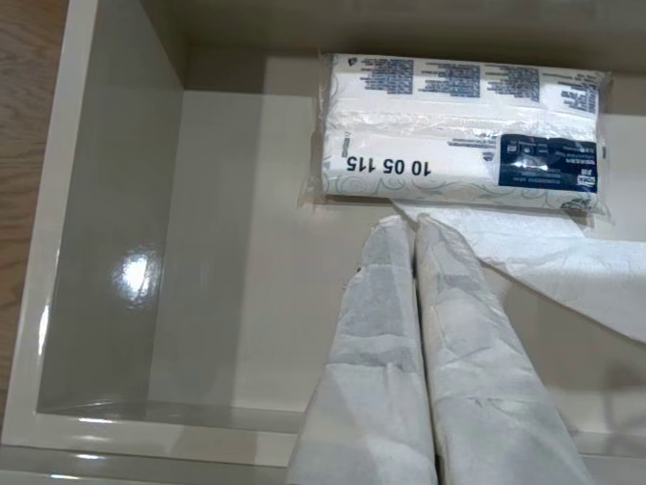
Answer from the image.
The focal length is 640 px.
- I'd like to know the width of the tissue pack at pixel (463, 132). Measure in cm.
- 10.3 centimeters.
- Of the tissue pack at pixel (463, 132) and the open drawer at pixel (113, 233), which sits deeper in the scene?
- The tissue pack.
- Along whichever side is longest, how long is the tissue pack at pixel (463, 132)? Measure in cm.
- 19.8 centimeters.
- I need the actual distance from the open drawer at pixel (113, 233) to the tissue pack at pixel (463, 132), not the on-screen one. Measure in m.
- 0.238 meters.
